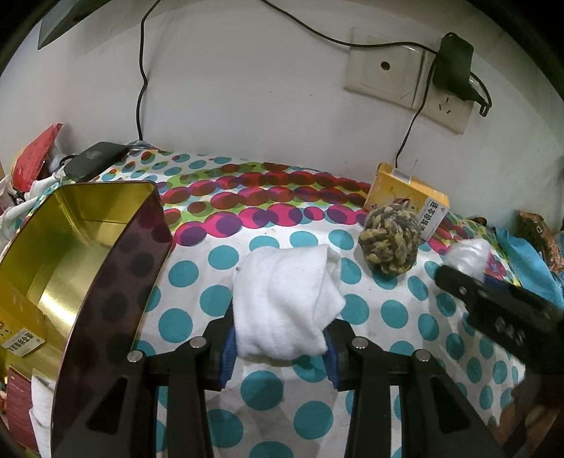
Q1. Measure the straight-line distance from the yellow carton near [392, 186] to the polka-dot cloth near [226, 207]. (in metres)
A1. 0.169 m

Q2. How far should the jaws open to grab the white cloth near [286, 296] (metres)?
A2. 0.049 m

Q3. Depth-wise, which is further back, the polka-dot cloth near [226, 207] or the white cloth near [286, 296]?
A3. the polka-dot cloth

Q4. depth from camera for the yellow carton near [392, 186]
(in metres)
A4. 0.191 m

